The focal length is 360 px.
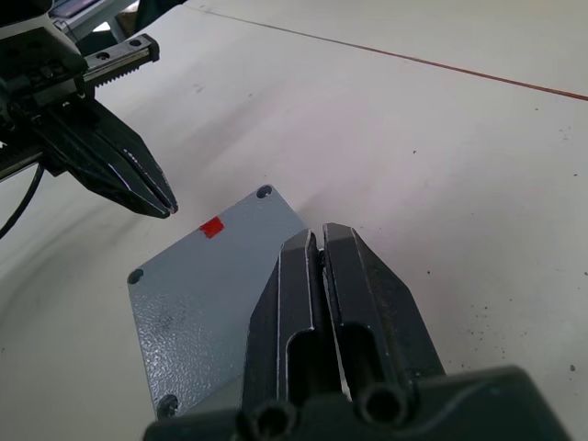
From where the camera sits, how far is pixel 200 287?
5.06 inches

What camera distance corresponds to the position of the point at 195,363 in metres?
0.112

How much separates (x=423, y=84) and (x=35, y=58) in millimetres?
226

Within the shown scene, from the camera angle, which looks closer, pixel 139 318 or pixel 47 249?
pixel 139 318

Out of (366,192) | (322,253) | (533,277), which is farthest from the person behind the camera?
(366,192)

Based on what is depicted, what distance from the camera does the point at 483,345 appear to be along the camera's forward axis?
0.435ft

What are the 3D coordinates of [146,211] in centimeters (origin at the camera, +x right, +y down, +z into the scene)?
(-6.3, -0.3, 15.2)

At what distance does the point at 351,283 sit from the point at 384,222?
0.115 m

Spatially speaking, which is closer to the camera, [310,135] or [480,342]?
[480,342]

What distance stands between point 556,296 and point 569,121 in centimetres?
11.8

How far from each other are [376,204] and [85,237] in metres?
0.187

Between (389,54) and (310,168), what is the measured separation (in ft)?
0.478

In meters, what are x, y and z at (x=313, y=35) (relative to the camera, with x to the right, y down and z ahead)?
(0.019, -0.179, 0.350)

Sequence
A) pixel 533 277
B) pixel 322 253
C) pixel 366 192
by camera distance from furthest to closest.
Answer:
pixel 366 192
pixel 533 277
pixel 322 253

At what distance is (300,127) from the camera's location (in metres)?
0.250

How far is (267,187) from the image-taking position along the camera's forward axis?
0.149 meters

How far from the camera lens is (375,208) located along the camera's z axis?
187 mm

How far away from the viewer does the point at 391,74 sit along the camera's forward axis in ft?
0.888

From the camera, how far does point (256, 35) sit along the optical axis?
0.375 meters

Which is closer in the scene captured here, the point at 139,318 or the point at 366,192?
the point at 139,318

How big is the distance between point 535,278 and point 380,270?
0.351 ft

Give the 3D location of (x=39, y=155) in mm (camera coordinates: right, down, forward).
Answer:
(-121, -30, 169)

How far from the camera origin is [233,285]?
0.125 m
